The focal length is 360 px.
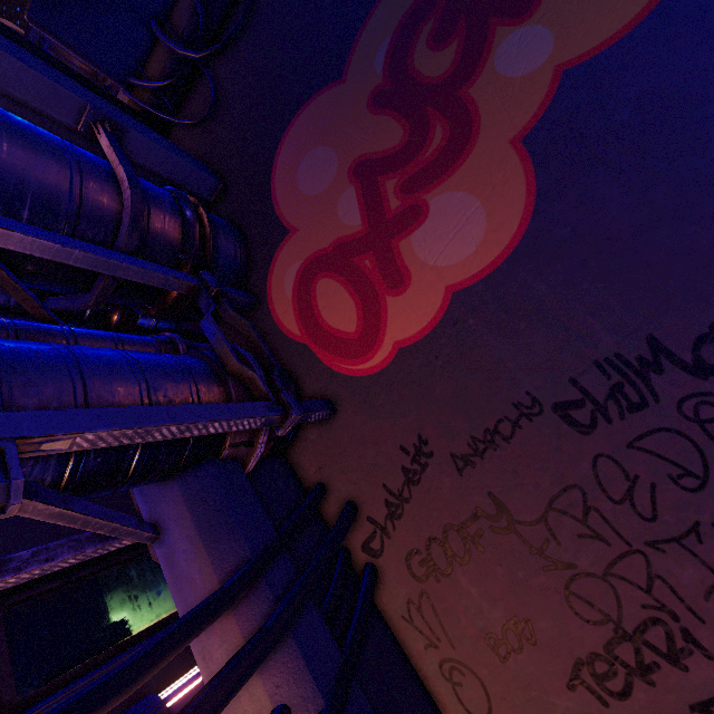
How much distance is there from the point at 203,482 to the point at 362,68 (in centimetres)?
564

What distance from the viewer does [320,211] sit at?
16.7 ft

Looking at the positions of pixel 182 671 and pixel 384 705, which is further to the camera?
pixel 182 671

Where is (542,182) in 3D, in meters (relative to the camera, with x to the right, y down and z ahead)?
(1.90, -1.79, 3.66)

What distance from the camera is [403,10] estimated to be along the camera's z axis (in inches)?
183

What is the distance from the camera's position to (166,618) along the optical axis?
5859 millimetres

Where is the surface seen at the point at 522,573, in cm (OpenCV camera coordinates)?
(161, 211, 347)

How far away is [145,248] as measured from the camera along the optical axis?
439 centimetres

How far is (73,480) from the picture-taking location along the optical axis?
2.73 m

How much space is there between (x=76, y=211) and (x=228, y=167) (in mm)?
3084

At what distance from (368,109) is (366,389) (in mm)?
3753

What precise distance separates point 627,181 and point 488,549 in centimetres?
378

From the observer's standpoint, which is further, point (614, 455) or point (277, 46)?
point (277, 46)

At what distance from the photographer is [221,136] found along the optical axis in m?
6.34

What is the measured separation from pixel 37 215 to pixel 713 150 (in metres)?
6.17

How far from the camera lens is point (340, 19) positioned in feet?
17.0

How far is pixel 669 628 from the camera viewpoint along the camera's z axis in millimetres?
2914

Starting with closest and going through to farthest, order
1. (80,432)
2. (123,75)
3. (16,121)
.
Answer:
(80,432)
(16,121)
(123,75)

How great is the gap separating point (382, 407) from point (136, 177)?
396 cm

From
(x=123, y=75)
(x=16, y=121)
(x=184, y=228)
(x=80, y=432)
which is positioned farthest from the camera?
(x=123, y=75)

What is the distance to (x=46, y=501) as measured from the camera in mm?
2170

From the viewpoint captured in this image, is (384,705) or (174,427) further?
(384,705)

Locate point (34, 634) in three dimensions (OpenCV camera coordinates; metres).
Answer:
(-4.41, 3.79, 4.88)
